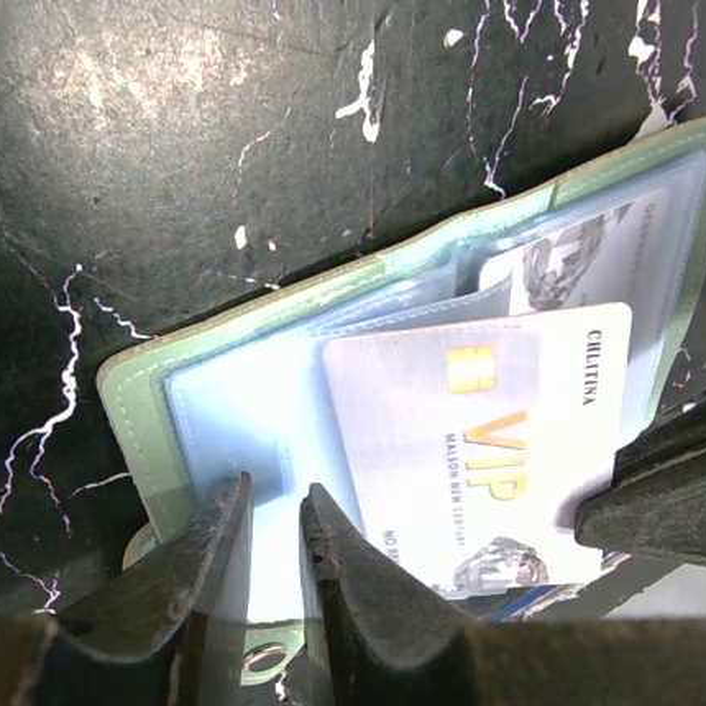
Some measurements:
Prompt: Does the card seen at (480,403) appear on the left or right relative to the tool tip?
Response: Right for the card seen at (480,403).

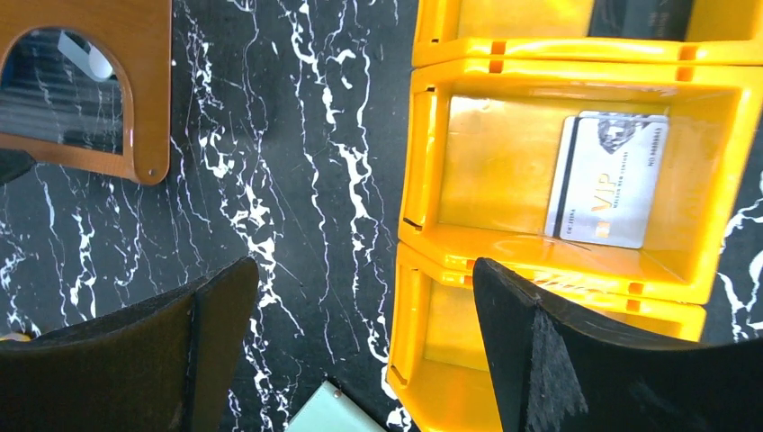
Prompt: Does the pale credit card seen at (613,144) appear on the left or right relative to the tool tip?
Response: Right for the pale credit card seen at (613,144).

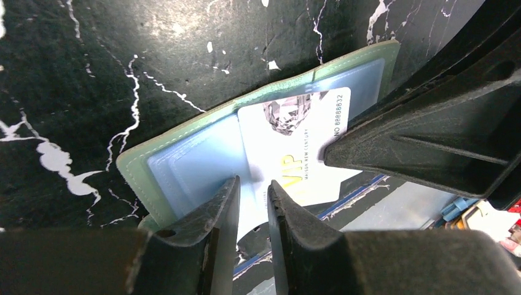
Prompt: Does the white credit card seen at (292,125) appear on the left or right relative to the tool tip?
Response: Right for the white credit card seen at (292,125).

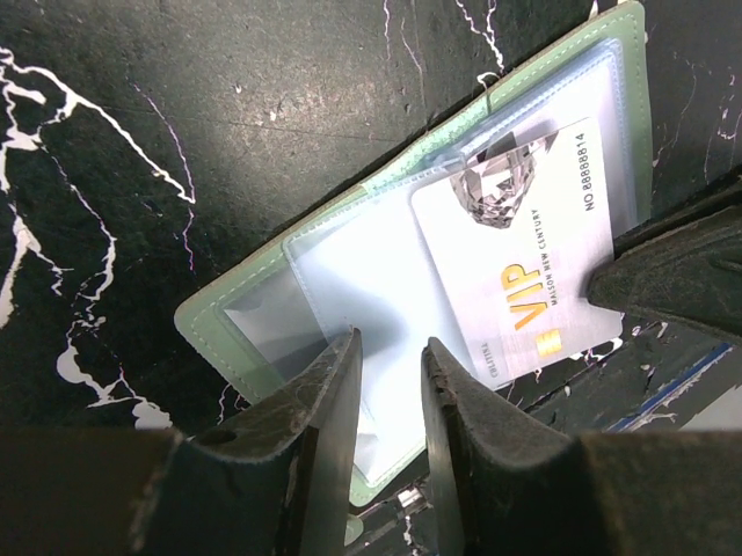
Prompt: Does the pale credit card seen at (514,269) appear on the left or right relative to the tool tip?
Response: Right for the pale credit card seen at (514,269).

